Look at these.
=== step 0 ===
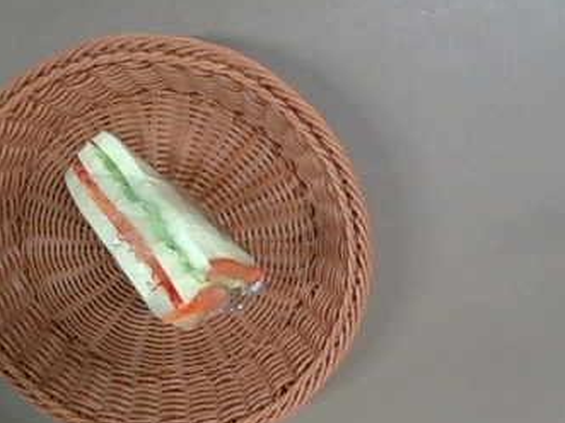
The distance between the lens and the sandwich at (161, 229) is 402 mm.
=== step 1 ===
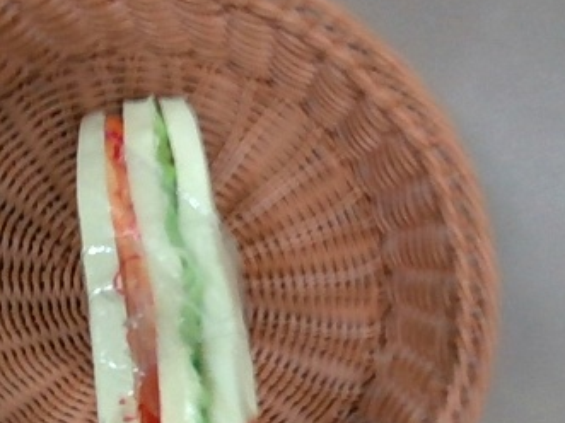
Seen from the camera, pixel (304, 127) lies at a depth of 297 mm.
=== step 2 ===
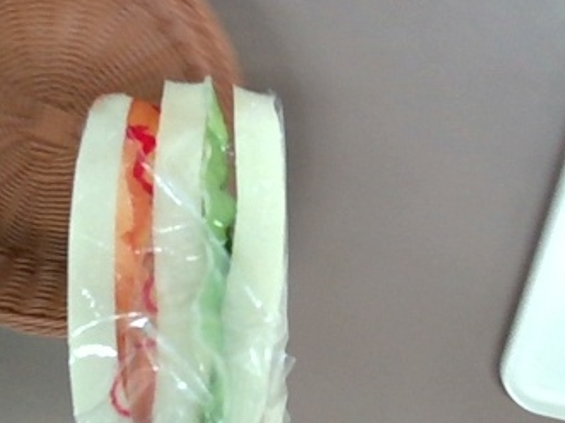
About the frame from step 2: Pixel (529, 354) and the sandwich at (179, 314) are 402 mm apart.
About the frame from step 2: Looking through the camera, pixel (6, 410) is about 566 mm away.
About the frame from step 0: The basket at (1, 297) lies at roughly 477 mm from the camera.
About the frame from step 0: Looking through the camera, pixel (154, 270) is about 394 mm away.
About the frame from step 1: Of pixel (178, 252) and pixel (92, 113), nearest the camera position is pixel (178, 252).
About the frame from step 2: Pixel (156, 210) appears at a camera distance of 156 mm.
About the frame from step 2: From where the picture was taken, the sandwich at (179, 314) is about 143 mm away.
